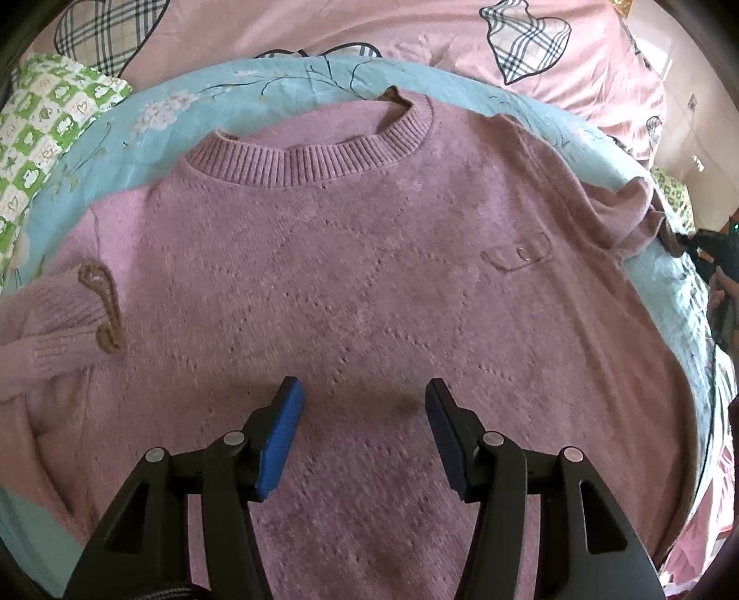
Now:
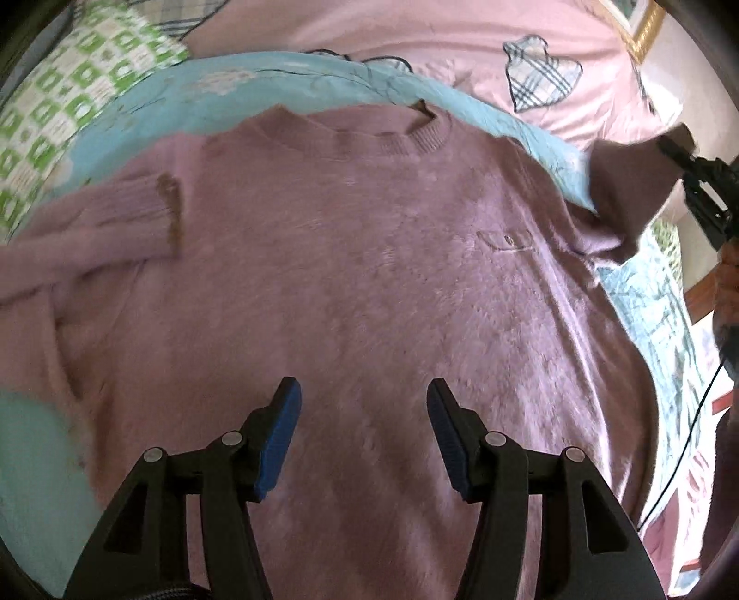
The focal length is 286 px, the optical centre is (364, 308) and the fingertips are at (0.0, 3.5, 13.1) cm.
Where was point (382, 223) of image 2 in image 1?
[354, 268]
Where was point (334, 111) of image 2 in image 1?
[282, 124]
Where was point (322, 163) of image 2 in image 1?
[273, 197]
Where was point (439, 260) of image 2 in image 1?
[433, 307]
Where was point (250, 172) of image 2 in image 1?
[187, 227]
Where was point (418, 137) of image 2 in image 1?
[392, 136]
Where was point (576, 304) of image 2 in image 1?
[606, 316]
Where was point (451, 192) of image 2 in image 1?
[442, 202]
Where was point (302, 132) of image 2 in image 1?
[245, 160]
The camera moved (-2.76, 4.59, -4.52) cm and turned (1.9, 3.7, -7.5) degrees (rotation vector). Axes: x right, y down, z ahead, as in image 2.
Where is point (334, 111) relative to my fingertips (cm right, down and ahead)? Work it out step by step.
Match in image 1: (282, 124)
Lens distortion: too large to triangulate
Depth ≈ 22.7 cm
Right of the camera ≈ -2.9 cm
Down from the camera ≈ -18.9 cm
From the fingertips = (right, down, depth) − fingertips = (-2.9, -18.9, 22.7) − (0.0, 3.5, 13.1) = (-2.9, -22.4, 9.6) cm
Between the fingers? no
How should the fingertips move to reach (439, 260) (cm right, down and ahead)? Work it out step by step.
Match in image 1: (433, 307)
Lens distortion: small
Without the rotation = (433, 307) rotated by (-1.9, -3.7, 7.5) degrees = (413, 324)
Parallax in y = 324 − 260 = 64 px
Pixels from centre = 324 − 308 = 16 px
Depth = (focal length × move down − pixels from centre × move ahead) / parallax = (286 × 4.59 − 16 × (-4.52)) / 64 = (1312.74 − (-72.32)) / 64 = 1385.06 / 64 = 21.6 cm
Right of the camera ≈ 5.9 cm
Down from the camera ≈ -3.8 cm
From the fingertips = (right, down, depth) − fingertips = (5.9, -3.8, 21.6) − (0.0, 3.5, 13.1) = (5.9, -7.3, 8.5) cm
Between the fingers? no
